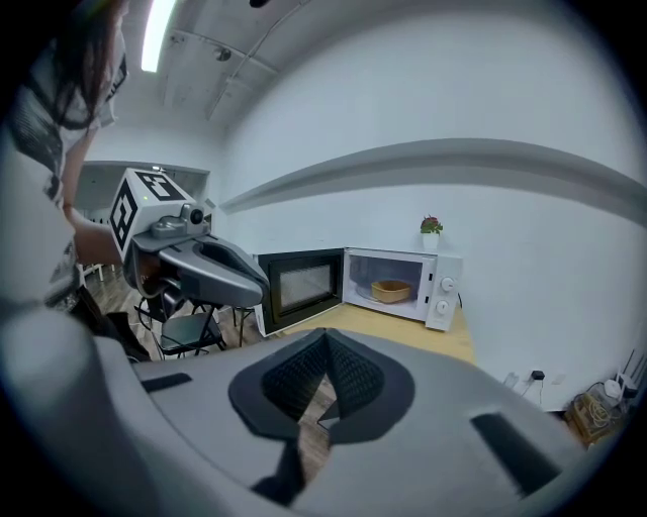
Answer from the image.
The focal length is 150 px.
Input: What distance separates the white microwave at [443, 290] from the camera?
A: 83.2 cm
B: 40.0 cm
Output: B
Input: how far is point [281, 209] from the white microwave at [443, 290] in real life
A: 143.8 cm
B: 255.1 cm
Output: A
Input: does point [222, 183] sit further than 100 cm away from the lens
A: Yes
B: No
Output: A
Input: Answer this for the image: point [333, 246] closer to the camera than point [281, 209]?
A: Yes
B: No
Output: A
Input: Please report the distance between the lens and point [348, 223].
A: 144.6 cm
B: 100.4 cm
C: 69.7 cm
D: 48.3 cm
Output: B
